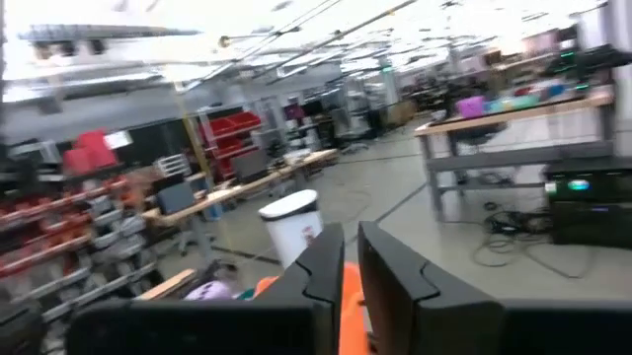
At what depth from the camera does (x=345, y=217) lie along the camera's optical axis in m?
3.509

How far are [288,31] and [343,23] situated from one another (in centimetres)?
91.3

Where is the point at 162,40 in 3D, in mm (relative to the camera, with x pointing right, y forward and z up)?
(-2216, 4525, 2000)

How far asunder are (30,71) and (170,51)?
5.369ft

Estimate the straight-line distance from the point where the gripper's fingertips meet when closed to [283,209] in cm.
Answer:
225.8

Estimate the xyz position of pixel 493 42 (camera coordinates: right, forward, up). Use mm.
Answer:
(2373, 4265, 1860)

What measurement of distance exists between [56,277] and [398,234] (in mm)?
2485

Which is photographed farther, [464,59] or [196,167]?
[196,167]

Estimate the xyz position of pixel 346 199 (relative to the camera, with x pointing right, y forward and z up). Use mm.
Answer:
(367, 4087, -245)

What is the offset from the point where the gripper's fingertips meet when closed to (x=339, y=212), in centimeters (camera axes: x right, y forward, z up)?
(24.1, 358.0, -35.0)

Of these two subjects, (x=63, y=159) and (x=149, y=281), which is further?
(x=149, y=281)

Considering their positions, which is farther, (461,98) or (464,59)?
(464,59)

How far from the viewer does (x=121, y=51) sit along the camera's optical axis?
4251 millimetres

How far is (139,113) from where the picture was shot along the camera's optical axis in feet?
15.333

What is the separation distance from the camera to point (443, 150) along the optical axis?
3.036 m

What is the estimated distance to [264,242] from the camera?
345.1 centimetres

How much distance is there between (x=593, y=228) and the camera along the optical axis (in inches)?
73.94

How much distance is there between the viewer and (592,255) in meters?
1.841

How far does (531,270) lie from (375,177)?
293.5 centimetres

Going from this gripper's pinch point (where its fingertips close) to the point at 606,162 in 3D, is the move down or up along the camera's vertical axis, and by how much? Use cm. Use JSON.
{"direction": "up", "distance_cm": 12.7}

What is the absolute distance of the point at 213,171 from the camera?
151.15 inches

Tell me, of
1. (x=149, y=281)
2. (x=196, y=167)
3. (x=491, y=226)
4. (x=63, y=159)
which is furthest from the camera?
(x=196, y=167)

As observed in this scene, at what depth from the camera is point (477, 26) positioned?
14.324 ft

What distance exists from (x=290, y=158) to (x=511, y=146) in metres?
1.958

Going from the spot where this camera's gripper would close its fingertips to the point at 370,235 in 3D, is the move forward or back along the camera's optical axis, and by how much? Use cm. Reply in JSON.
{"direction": "back", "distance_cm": 1.8}

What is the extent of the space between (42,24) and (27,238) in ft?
9.161

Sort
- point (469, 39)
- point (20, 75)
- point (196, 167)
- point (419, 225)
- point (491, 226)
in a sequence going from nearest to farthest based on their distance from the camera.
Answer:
point (491, 226) < point (419, 225) < point (20, 75) < point (469, 39) < point (196, 167)
